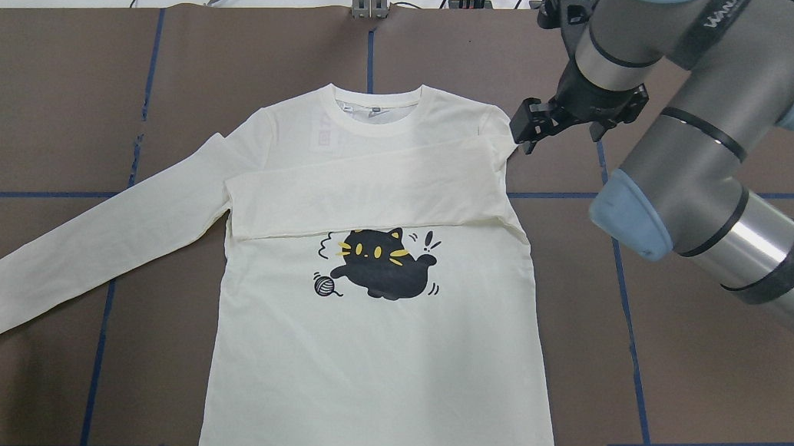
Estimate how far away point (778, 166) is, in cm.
93.1
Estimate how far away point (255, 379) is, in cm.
79.2
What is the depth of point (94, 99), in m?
0.966
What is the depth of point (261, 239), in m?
0.862
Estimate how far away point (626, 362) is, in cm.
80.3
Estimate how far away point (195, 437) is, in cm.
76.0
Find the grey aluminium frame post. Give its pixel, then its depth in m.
(370, 1), 0.989 m
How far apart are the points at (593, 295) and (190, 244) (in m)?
0.645
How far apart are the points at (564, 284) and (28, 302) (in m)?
0.830
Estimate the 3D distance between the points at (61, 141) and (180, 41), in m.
0.279
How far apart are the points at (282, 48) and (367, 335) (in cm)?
57.2
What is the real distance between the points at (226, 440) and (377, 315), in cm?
27.9
